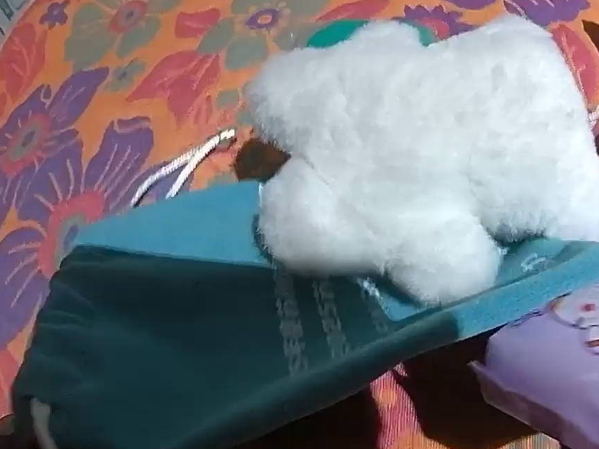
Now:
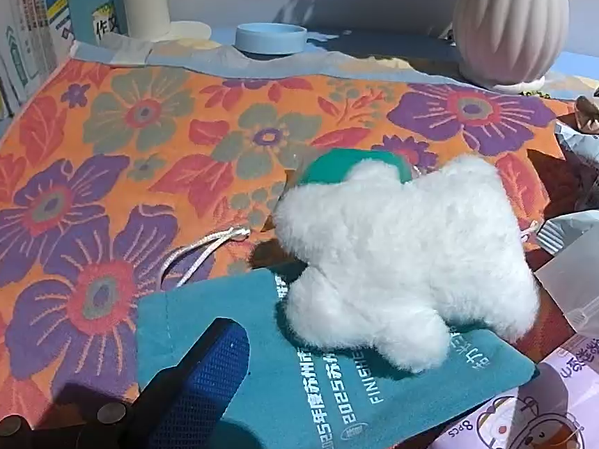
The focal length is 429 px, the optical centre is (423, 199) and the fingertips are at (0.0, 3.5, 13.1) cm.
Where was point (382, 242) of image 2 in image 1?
[397, 114]
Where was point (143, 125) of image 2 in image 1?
[126, 29]
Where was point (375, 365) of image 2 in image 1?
[389, 298]
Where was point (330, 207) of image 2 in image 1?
[322, 71]
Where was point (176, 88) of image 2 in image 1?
out of view
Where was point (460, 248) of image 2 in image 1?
[512, 124]
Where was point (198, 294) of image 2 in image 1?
[158, 215]
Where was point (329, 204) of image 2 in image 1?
[321, 67]
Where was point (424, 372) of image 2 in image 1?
[462, 303]
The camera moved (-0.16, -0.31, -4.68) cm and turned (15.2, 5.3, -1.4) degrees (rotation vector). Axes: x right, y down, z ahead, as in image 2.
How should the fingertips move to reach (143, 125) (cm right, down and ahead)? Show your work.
Same point in image 1: (126, 29)
Lens distortion: too large to triangulate
Estimated depth ~ 24.5 cm
Right of the camera ~ -19.1 cm
Down from the camera ~ -5.0 cm
Offset = (right, down, depth) - fingertips = (-19.1, -5.0, 24.5) - (0.0, 3.5, 13.1) = (-19.1, -8.5, 11.4) cm
If I closed now, would that point be between the fingertips? no
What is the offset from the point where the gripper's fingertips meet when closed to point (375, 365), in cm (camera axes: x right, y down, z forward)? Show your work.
Same point in image 1: (389, 298)
Lens distortion: too large to triangulate
Estimated depth ~ 14.0 cm
Right of the camera ~ -1.6 cm
Down from the camera ~ 5.8 cm
Offset = (right, down, depth) - fingertips = (-1.6, 5.8, 14.0) - (0.0, 3.5, 13.1) = (-1.6, 2.3, 0.9) cm
If I closed now, would that point be between the fingertips? no
